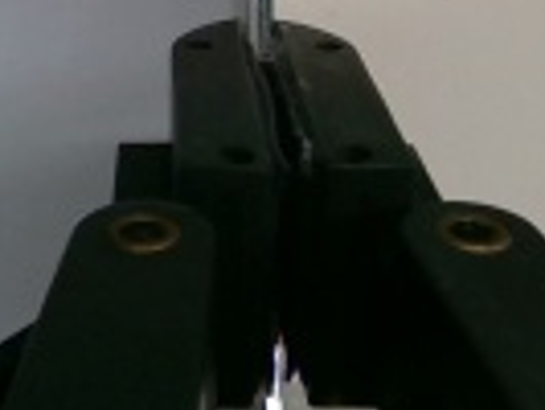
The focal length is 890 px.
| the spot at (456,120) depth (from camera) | 18.5 centimetres. |
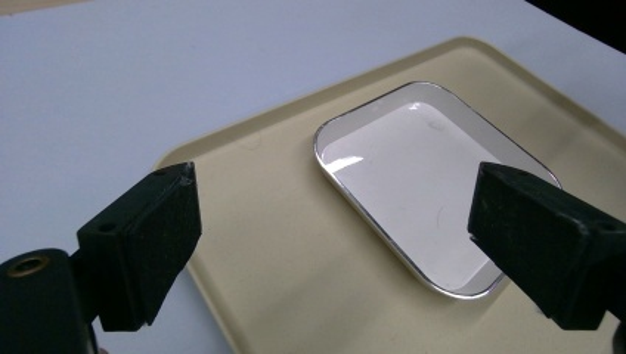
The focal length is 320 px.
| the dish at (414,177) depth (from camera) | 24.6 centimetres. |
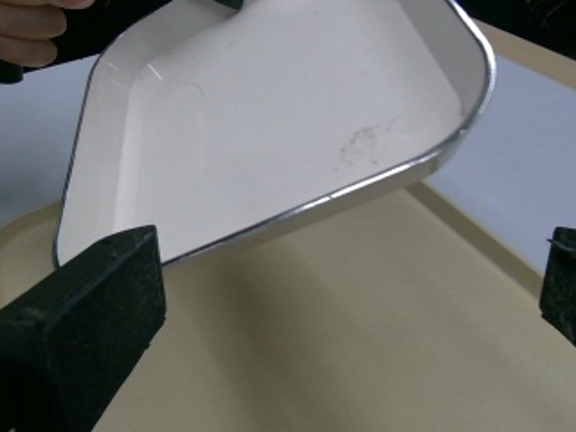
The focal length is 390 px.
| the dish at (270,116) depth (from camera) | 15.6 centimetres. |
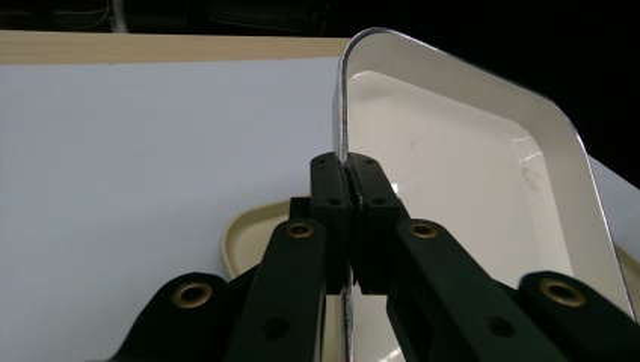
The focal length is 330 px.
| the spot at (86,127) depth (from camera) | 26.4 centimetres. |
